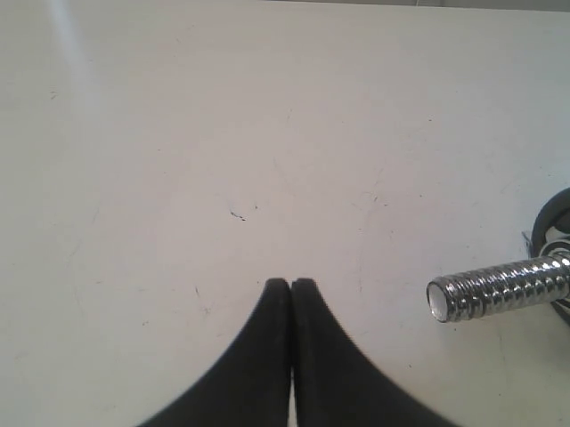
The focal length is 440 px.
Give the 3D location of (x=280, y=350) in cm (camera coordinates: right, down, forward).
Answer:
(-0.1, 2.9, 8.2)

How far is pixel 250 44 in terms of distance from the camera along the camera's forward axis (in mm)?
549

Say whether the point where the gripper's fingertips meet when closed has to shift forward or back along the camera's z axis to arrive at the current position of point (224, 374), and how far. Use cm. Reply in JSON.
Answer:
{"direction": "back", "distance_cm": 4.6}

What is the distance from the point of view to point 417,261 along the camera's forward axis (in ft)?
0.967

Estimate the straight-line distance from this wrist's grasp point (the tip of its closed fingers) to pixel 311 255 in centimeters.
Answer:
17.5

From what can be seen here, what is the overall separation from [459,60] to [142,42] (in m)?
0.385

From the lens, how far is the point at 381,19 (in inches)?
24.67

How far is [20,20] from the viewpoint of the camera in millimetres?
579

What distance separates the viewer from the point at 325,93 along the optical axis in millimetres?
462

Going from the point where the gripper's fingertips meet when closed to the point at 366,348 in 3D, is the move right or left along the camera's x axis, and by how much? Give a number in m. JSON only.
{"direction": "right", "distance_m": 0.045}

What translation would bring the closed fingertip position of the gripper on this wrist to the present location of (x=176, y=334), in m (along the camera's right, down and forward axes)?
(-0.061, 0.047, 0.127)

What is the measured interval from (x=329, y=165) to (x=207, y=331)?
0.178 meters

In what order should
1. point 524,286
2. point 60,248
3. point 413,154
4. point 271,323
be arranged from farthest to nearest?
point 413,154
point 60,248
point 524,286
point 271,323

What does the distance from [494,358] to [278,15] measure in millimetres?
527

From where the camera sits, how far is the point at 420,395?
228 millimetres

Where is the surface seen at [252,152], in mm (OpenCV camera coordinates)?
(-27, -36, 379)

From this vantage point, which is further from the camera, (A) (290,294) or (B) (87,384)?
(B) (87,384)

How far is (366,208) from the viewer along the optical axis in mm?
331

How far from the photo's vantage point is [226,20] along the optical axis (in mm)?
604

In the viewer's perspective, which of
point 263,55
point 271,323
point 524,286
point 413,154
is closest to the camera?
point 271,323

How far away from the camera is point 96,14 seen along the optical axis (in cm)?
60.3

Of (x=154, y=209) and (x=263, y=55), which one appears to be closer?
(x=154, y=209)

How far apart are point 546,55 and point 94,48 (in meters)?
0.551

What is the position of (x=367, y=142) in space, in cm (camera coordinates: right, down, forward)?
(7.6, -4.6, 39.7)

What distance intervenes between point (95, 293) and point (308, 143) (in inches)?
8.39

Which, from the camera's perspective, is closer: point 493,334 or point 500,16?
point 493,334

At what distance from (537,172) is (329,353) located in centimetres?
36.1
